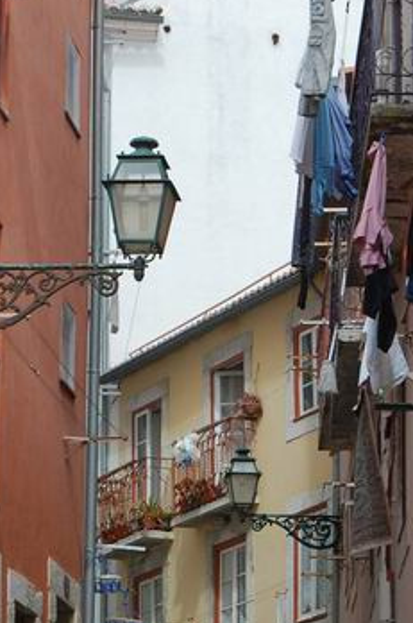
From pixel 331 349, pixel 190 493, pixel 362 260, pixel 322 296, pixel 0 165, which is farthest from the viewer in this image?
pixel 190 493

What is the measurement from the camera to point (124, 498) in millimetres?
38643

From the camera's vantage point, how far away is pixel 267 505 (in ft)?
116

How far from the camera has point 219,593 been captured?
36.6m

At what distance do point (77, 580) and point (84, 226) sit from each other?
3100mm

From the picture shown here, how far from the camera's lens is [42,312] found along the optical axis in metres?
19.6

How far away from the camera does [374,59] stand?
17.5 metres

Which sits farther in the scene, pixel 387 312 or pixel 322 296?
pixel 322 296

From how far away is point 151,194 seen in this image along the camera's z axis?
1461cm

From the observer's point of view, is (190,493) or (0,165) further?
(190,493)

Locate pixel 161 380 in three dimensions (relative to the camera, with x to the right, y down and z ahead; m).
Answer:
(-0.70, 1.08, 38.37)

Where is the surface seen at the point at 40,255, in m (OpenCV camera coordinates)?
(-1.32, -0.45, 19.55)

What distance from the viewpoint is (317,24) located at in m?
23.7

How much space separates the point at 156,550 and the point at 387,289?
23875 mm

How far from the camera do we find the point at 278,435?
1393 inches

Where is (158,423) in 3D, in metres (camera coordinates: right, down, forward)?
(-0.76, 1.77, 38.72)

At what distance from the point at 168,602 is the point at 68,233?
17.6 meters

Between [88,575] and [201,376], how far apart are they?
16003 millimetres

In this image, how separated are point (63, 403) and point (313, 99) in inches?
193

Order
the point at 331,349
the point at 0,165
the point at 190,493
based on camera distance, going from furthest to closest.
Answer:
the point at 190,493 > the point at 331,349 > the point at 0,165

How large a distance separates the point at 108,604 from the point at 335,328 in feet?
53.5

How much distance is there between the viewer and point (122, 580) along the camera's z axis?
3915 cm
